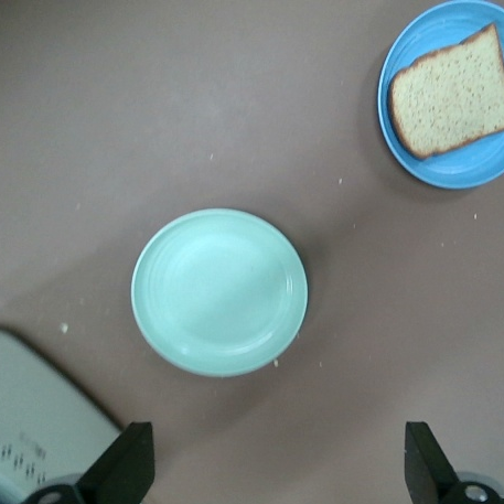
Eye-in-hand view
range to the blue plate at x=474, y=164:
51.0 cm
the bread slice at x=450, y=99 left/right of gripper:
right
depth at the bread slice at x=450, y=99:
47.4 cm
